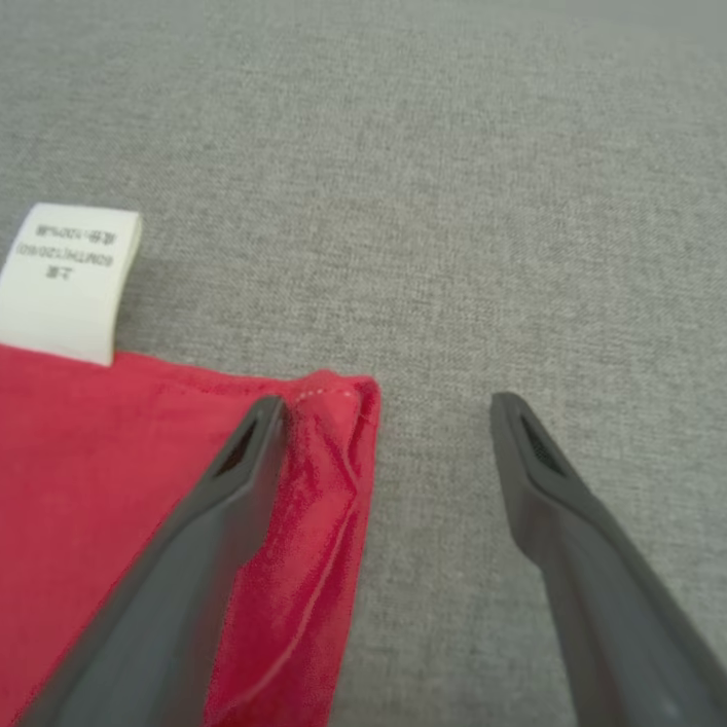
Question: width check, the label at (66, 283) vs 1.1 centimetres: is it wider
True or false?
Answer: True

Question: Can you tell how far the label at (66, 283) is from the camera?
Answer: Somewhere near 0.10 metres.

